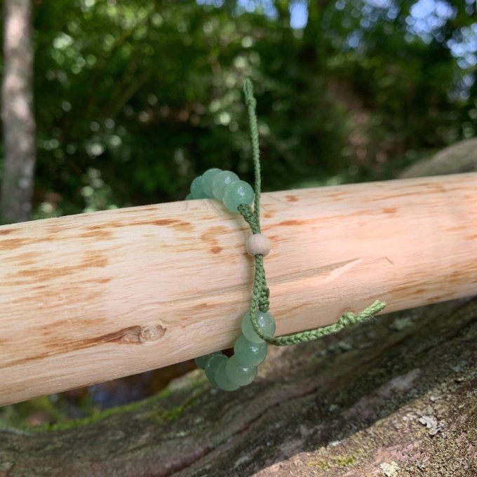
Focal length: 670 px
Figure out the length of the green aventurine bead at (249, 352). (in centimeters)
1.0 centimeters
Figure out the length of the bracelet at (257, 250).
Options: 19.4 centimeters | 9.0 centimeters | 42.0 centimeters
9.0 centimeters
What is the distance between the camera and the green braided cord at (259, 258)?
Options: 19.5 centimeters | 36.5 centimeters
19.5 centimeters
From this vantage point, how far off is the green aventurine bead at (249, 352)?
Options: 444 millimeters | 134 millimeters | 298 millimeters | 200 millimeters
200 millimeters
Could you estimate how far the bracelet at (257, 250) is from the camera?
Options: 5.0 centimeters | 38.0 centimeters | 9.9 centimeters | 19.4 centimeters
19.4 centimeters
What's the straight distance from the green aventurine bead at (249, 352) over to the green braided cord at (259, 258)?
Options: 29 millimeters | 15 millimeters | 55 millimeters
29 millimeters
